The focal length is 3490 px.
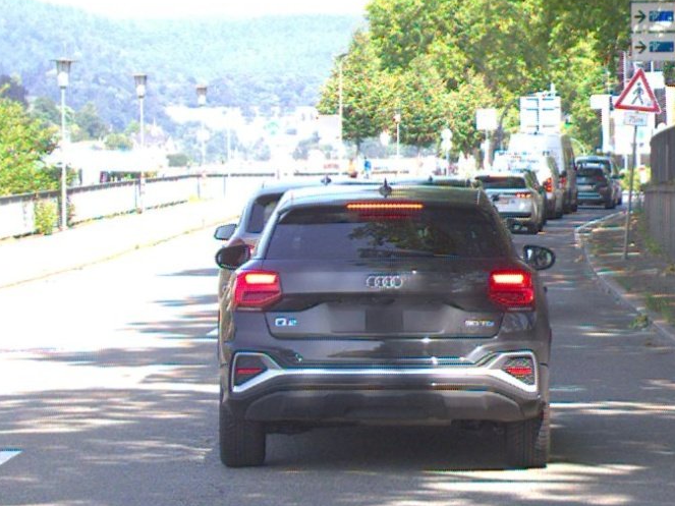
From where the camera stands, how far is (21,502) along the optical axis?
16.8 meters

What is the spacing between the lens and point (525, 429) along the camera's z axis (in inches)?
729

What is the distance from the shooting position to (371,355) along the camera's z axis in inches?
706

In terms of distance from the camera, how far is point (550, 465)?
18292mm

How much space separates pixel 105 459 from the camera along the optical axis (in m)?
19.5
